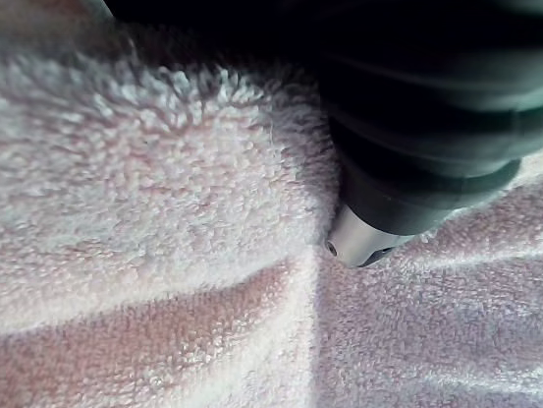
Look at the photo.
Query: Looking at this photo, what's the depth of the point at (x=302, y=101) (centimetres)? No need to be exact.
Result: approx. 8 cm
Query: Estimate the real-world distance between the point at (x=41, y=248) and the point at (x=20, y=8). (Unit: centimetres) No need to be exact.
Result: approx. 6 cm
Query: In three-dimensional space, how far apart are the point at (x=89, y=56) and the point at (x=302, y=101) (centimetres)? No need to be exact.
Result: approx. 5 cm
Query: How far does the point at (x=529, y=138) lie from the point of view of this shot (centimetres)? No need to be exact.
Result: approx. 6 cm
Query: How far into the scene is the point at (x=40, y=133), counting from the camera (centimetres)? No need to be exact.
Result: approx. 7 cm
